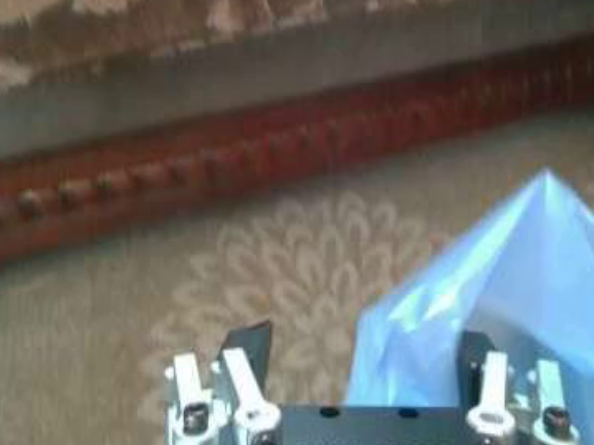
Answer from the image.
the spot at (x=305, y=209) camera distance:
77.3 cm
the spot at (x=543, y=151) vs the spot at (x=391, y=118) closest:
The spot at (x=391, y=118)
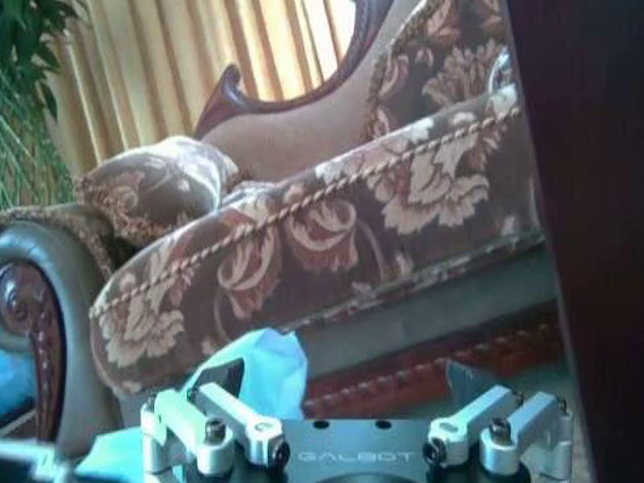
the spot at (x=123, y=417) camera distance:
99.4 cm
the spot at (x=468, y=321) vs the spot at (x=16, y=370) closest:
The spot at (x=468, y=321)
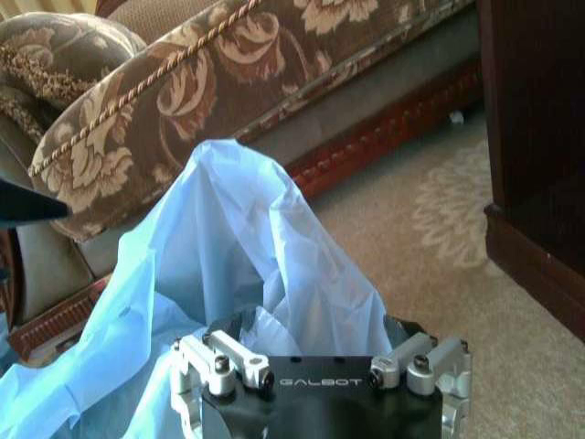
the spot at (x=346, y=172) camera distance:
78.4 cm
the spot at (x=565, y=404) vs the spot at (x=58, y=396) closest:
The spot at (x=58, y=396)
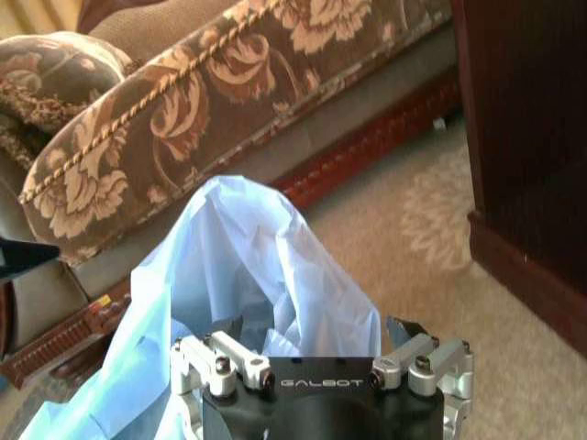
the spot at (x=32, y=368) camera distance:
78.9 cm
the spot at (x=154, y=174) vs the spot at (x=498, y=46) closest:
The spot at (x=498, y=46)
